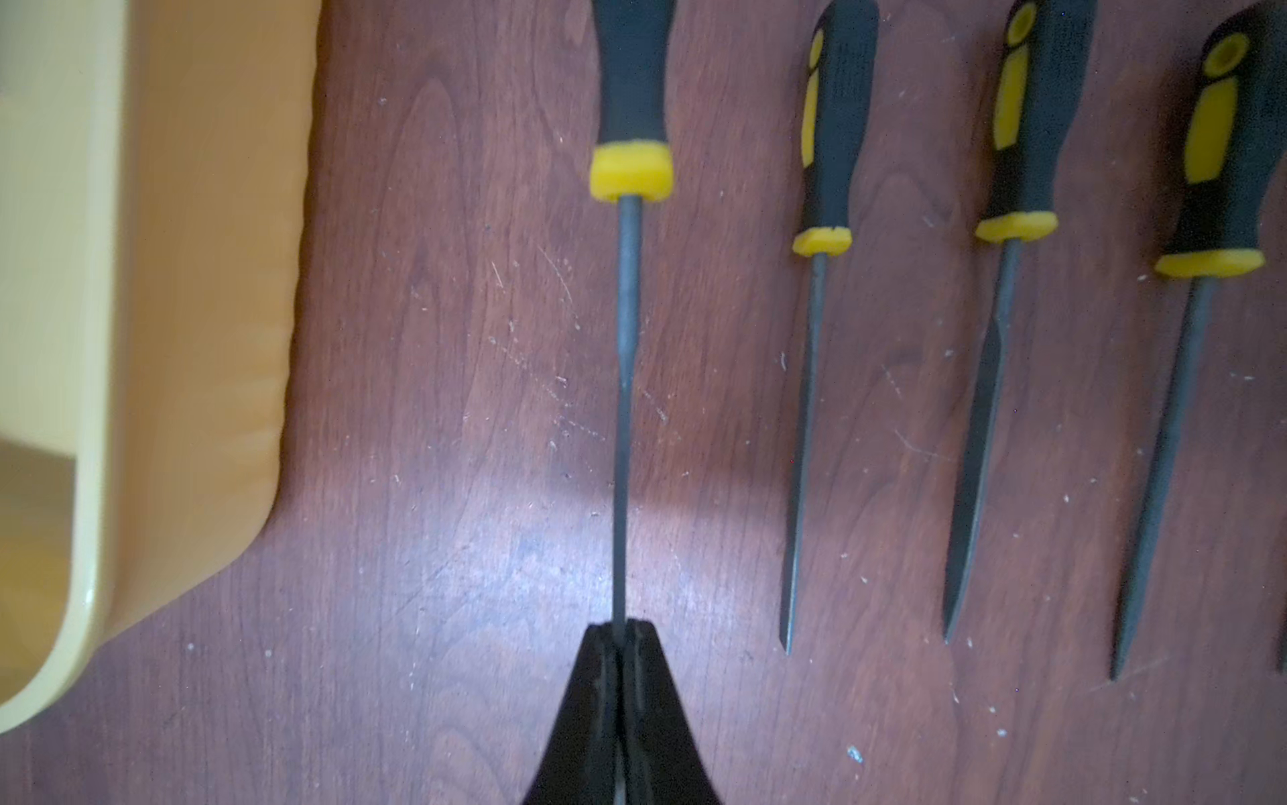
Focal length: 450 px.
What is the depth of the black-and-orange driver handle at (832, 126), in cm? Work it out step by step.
Actual size ≈ 1.6 cm
Opposite edges: (802, 123), (864, 131)
Size in the image = sqrt((864 - 802)^2 + (131 - 123)^2) = 63 px
Depth = focal length * actual size / size in the image = 450 * 1.6 / 63 = 11.4 cm
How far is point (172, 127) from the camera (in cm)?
9.9
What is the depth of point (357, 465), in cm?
15.7
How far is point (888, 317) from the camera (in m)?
0.139
